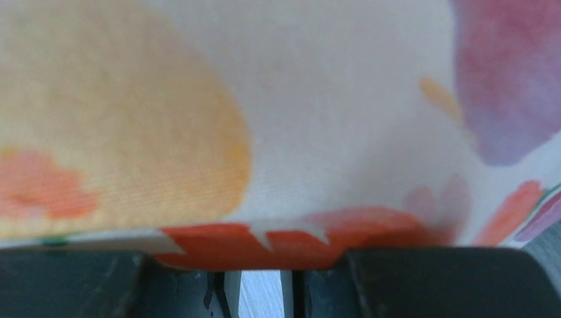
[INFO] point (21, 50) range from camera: 0.041 metres
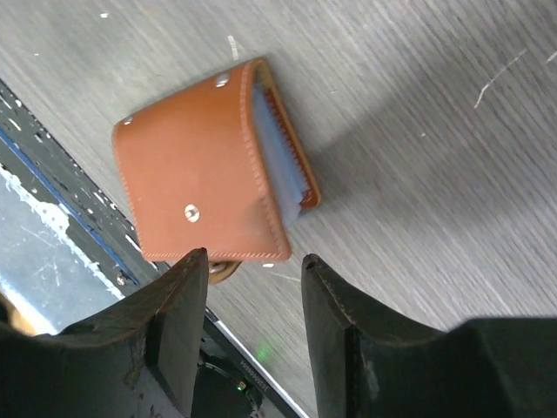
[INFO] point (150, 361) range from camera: 0.071 metres
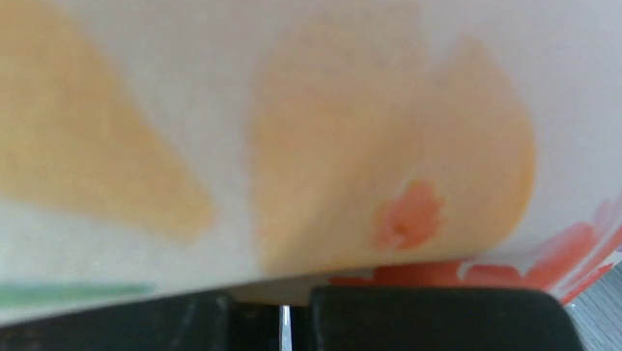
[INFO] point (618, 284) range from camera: 0.175 metres
